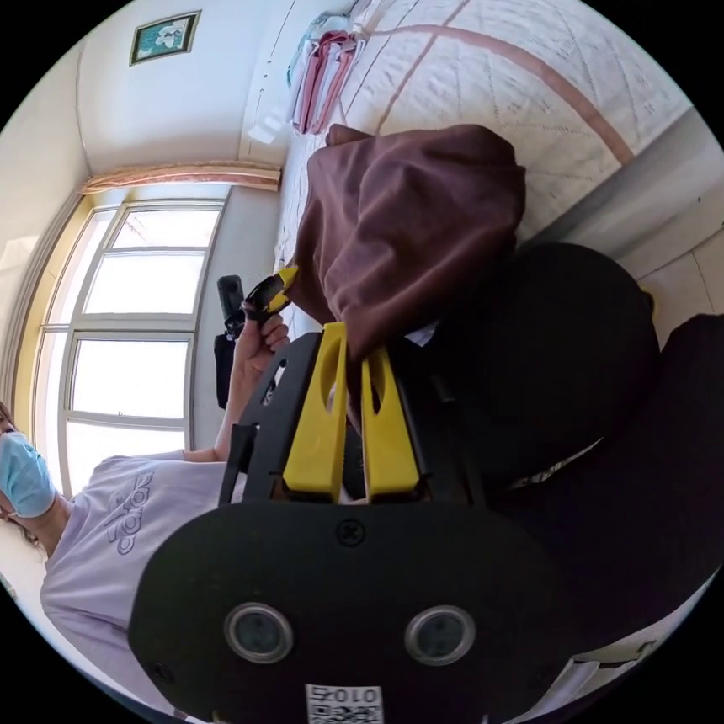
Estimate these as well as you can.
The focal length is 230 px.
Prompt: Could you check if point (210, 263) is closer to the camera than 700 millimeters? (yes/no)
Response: no

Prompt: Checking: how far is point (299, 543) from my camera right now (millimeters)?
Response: 43

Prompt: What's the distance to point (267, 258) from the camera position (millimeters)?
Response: 1699

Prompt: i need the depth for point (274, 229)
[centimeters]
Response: 177.9

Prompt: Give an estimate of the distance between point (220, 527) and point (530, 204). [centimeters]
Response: 20.3

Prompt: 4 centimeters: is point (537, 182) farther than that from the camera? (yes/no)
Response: yes

